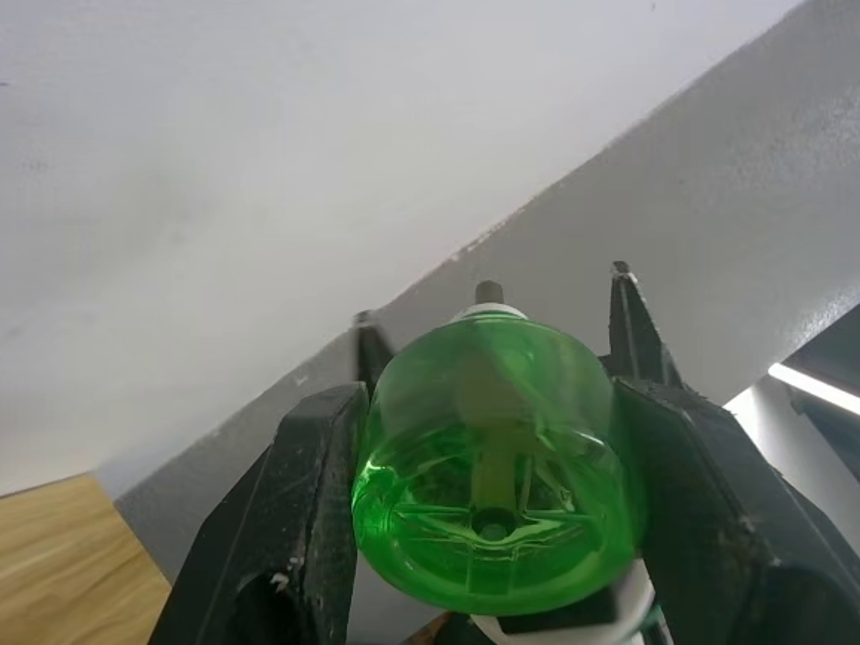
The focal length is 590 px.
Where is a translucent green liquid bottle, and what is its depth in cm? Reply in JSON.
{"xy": [498, 500], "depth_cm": 8.3}
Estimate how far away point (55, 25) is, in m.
0.166
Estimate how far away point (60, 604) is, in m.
0.416
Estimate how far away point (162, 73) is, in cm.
20.7
